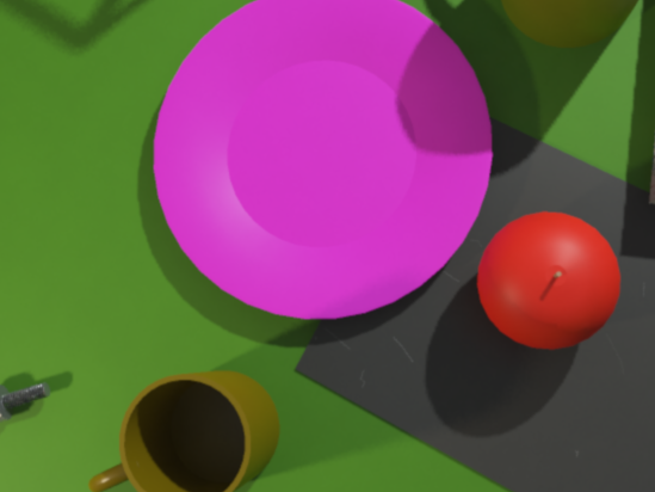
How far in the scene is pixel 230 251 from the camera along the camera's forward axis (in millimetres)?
584

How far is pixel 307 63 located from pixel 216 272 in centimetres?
15.0

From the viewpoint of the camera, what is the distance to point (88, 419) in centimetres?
59.6

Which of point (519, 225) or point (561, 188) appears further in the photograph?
point (561, 188)

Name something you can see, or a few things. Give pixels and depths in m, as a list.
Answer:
- plate [322,152]: 0.594 m
- bolt [5,401]: 0.586 m
- mug [193,440]: 0.583 m

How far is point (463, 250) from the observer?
0.58 meters

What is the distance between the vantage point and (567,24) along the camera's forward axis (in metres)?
0.55

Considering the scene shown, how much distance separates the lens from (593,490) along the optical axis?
0.56 metres

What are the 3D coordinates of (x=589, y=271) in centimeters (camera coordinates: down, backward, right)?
(1.4, -50.3, 14.2)

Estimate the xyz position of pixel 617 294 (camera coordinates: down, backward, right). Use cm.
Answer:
(2.7, -51.8, 16.1)

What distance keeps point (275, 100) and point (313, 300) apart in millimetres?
135

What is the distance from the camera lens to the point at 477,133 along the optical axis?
57.2 centimetres

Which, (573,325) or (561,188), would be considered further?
(561,188)

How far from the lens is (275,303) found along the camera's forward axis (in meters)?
0.57

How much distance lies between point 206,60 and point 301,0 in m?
0.07

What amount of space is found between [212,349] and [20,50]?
0.25 meters

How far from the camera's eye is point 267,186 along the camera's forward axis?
59.5cm
